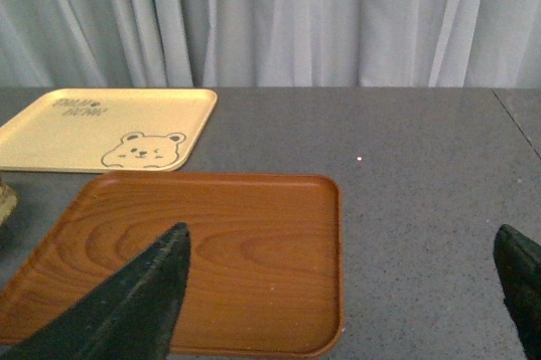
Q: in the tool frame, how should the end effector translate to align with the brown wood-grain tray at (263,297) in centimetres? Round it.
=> left 5 centimeters, down 23 centimeters
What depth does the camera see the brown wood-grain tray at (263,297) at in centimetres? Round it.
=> 36 centimeters
